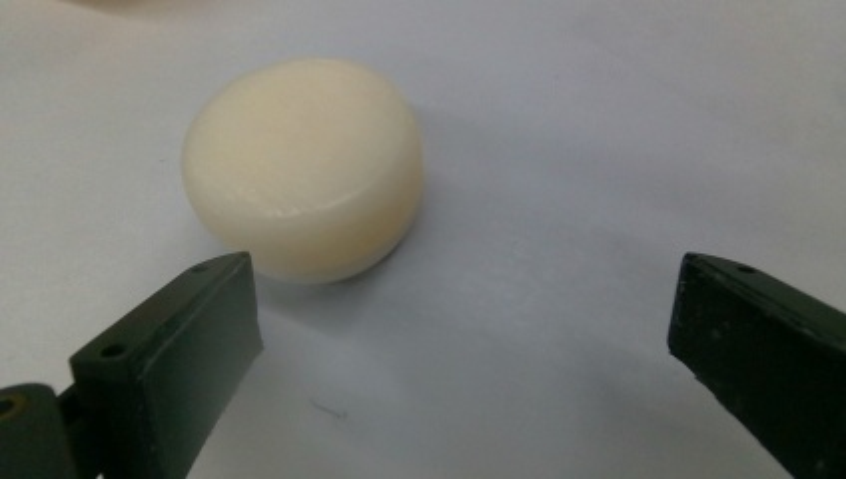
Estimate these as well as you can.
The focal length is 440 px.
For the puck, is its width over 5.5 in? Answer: nope
